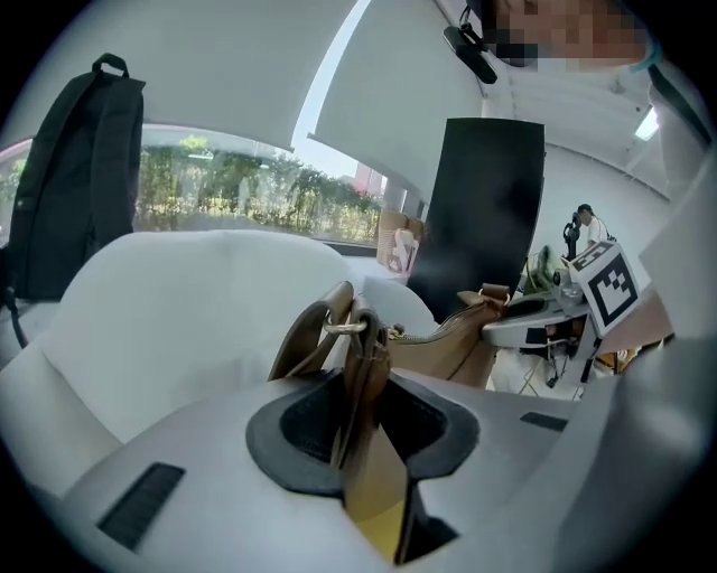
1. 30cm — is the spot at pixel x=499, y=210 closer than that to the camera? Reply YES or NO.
NO
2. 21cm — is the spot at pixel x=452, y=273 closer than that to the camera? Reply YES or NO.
NO
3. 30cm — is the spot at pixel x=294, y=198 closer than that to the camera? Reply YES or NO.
NO
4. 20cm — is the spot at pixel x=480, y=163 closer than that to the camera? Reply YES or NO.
NO
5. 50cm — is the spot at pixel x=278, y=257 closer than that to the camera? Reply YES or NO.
YES
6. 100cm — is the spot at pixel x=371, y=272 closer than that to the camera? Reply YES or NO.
YES
